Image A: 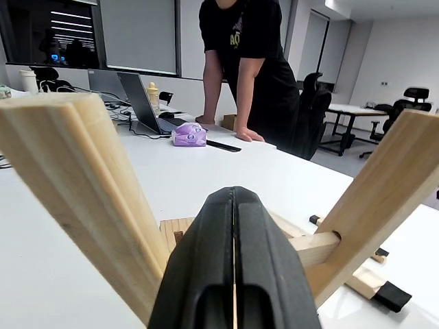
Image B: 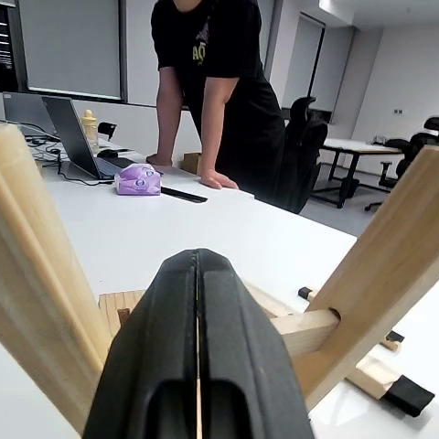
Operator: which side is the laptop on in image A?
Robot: left
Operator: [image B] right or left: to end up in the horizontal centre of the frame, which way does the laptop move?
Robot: right
